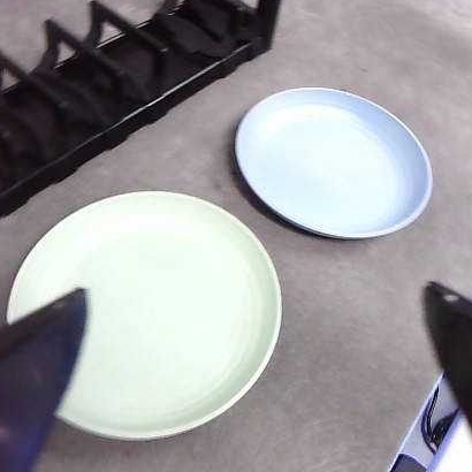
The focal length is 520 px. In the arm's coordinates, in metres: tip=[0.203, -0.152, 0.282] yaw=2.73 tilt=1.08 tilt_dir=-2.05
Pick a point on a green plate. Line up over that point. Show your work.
Green plate: pixel (149, 309)
Going straight down, the gripper lands: below the picture
Offset right in the picture ≈ -0.054 m
Offset up in the picture ≈ 0.137 m
Picture right, in the arm's axes = (cos(yaw), sin(yaw)) = (cos(2.73), sin(2.73)) = (-0.916, 0.400)
Picture up, in the arm's axes = (-sin(yaw), cos(yaw)) = (-0.400, -0.916)
Move = offset right × picture right + offset up × picture up = -0.054 × (-0.916, 0.400) + 0.137 × (-0.400, -0.916) = (-0.005, -0.147) m
Target = tip + move = (0.203, -0.152) + (-0.005, -0.147) = (0.198, -0.299) m
Distance to move = √((-0.005)² + (-0.147)²) = 0.147 m
Already lined up (within 0.02 m)? 0.147 ≥ 0.02, so no
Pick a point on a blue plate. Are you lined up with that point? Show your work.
Blue plate: pixel (332, 158)
Going straight down, the gripper lands: below the picture
Offset right in the picture ≈ 0.112 m
Offset up in the picture ≈ 0.327 m
Picture right, in the arm's axes = (cos(yaw), sin(yaw)) = (cos(2.73), sin(2.73)) = (-0.916, 0.400)
Picture up, in the arm's axes = (-sin(yaw), cos(yaw)) = (-0.400, -0.916)
Move = offset right × picture right + offset up × picture up = 0.112 × (-0.916, 0.400) + 0.327 × (-0.400, -0.916) = (-0.233, -0.255) m
Target = tip + move = (0.203, -0.152) + (-0.233, -0.255) = (-0.030, -0.407) m
Distance to move = √((-0.233)² + (-0.255)²) = 0.345 m
Lined up (within 0.02 m)? 0.345 ≥ 0.02, so no
